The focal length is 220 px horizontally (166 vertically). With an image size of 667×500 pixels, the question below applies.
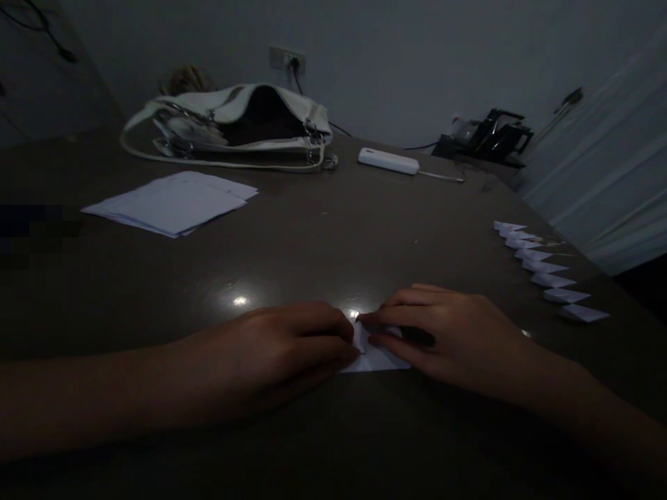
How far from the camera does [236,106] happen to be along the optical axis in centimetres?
42.1

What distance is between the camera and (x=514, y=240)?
1.105ft

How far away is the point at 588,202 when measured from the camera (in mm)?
824

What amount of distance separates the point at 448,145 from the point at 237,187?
1257mm

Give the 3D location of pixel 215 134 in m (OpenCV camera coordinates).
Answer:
(-0.183, -0.244, 0.381)

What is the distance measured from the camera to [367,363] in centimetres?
16.9

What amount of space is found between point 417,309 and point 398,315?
0.017 metres

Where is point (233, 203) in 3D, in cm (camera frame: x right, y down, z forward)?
(-12.6, -7.9, 30.6)

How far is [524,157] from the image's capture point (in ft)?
3.627

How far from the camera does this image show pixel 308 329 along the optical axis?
0.445ft

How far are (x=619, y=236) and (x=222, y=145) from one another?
1291 millimetres

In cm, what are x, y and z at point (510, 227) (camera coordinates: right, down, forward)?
(32.8, -5.5, 37.3)

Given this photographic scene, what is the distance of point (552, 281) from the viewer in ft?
0.876

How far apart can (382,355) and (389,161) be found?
1.735 ft

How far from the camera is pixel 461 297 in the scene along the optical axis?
0.143m

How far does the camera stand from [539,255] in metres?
0.311
